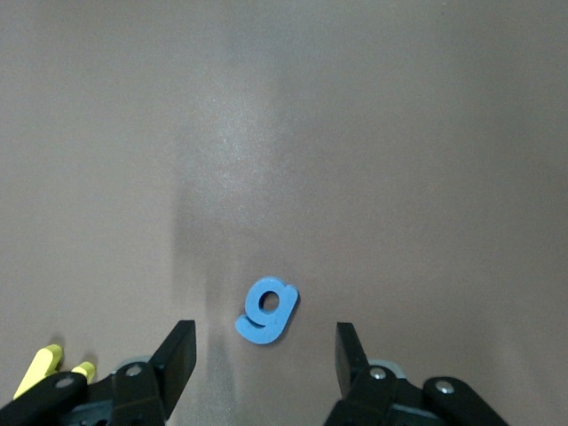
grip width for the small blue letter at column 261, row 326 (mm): 23
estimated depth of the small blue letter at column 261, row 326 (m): 0.175
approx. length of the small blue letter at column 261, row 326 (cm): 3.3
